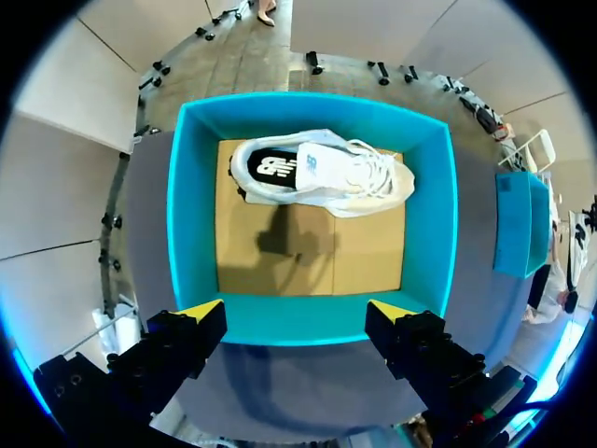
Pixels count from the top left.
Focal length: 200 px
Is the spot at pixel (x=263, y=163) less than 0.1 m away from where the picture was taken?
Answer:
No
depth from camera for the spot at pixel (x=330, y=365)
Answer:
0.364 m
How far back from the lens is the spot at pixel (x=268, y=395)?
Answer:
0.364 m
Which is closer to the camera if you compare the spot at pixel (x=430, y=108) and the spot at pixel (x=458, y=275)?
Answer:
The spot at pixel (x=458, y=275)
